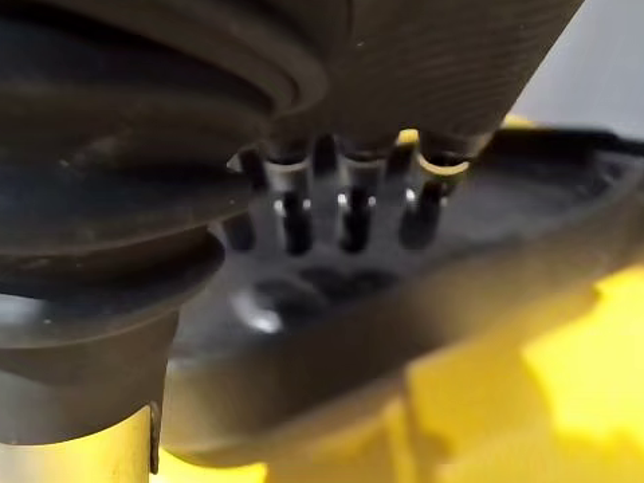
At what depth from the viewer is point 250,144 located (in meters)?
0.069

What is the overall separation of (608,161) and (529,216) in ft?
0.367

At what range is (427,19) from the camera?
71 millimetres

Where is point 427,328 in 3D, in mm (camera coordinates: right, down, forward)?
(37, 31, 144)

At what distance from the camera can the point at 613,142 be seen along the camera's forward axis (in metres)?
0.311

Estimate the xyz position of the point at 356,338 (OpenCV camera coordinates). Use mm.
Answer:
(11, 31, 125)

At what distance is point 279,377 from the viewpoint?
0.121m

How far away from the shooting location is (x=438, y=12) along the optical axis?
0.069 metres

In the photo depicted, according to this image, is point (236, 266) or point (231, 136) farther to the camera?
point (236, 266)

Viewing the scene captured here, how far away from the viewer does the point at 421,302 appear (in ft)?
0.456

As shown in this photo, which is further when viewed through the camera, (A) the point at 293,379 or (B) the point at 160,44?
(A) the point at 293,379

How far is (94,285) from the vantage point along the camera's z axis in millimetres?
52

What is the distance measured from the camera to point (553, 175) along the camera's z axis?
0.966ft

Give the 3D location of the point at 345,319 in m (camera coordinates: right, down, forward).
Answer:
(0.007, 0.024, 0.122)

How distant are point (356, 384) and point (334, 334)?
25 millimetres

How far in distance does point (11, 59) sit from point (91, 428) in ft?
0.172

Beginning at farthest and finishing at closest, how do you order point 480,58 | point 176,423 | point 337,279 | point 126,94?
1. point 337,279
2. point 176,423
3. point 480,58
4. point 126,94

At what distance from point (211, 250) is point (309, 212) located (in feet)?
0.299

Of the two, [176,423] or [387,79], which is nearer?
[387,79]

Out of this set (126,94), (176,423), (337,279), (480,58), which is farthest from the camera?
(337,279)

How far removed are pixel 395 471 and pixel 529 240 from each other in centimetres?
10.0

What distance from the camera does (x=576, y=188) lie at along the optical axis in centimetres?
27.3

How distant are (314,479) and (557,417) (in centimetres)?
8.9
